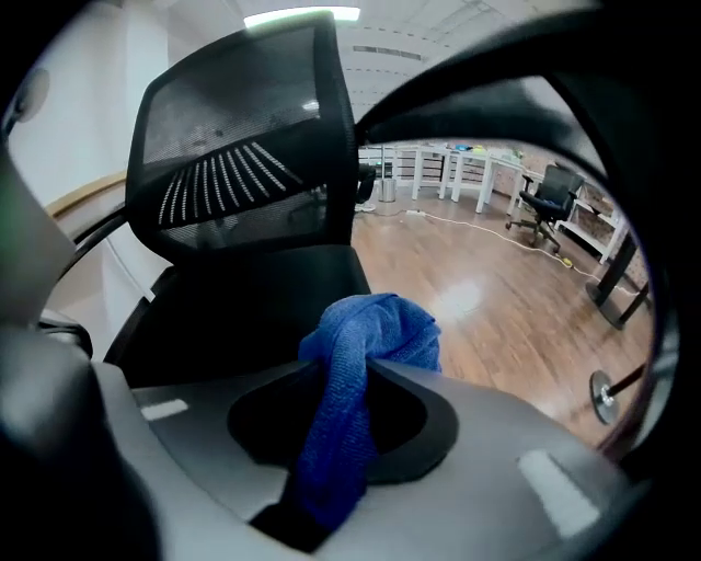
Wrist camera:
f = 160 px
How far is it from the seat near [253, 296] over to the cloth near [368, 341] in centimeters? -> 23.0 cm
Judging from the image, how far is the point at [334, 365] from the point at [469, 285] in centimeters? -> 105.2 cm
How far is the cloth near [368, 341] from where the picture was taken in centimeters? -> 10.1 cm
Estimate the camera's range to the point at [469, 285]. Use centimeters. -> 85.4 cm
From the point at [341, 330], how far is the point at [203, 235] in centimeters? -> 36.3 cm
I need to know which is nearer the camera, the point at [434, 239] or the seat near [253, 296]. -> the seat near [253, 296]
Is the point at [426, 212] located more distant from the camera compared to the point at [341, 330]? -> yes
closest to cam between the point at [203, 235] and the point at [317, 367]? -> the point at [317, 367]
